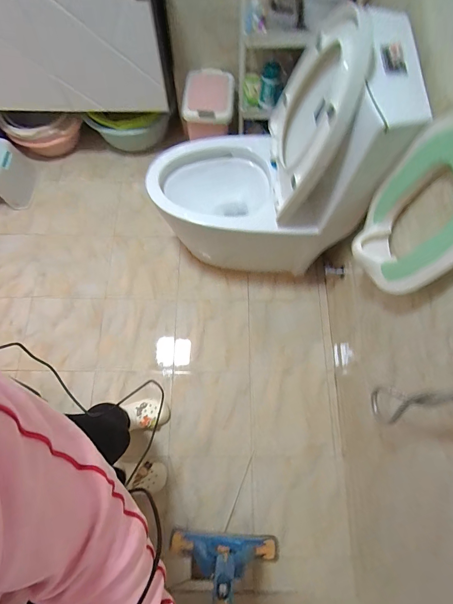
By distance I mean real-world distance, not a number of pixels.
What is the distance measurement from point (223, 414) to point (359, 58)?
43.96 inches

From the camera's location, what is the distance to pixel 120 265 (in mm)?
1393

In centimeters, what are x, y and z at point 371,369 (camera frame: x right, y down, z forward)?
(44.4, 20.8, 97.3)

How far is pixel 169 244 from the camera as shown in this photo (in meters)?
1.42

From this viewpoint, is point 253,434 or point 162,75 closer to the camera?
point 253,434

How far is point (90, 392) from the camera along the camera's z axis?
122.3 centimetres

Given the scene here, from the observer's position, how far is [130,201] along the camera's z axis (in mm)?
1549

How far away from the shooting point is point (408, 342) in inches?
30.21

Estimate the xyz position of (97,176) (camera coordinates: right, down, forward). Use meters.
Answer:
(-0.640, -0.626, 1.575)

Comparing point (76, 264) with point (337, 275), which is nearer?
point (337, 275)

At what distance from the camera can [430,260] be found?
0.61m

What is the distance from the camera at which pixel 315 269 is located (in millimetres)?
1380

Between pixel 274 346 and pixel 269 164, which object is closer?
pixel 269 164

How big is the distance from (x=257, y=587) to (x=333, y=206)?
3.941ft

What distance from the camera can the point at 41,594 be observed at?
0.24 metres

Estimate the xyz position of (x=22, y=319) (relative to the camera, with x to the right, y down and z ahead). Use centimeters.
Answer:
(-85.1, 7.2, 131.3)

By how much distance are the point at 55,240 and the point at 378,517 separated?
1637mm

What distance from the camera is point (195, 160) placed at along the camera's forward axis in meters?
1.14

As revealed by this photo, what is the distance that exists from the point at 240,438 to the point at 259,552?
13.42 inches

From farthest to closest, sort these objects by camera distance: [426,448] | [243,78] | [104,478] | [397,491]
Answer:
1. [243,78]
2. [397,491]
3. [426,448]
4. [104,478]

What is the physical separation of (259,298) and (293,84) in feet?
2.48

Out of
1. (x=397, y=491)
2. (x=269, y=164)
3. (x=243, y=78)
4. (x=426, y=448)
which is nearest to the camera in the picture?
(x=426, y=448)

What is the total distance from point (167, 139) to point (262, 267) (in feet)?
2.74
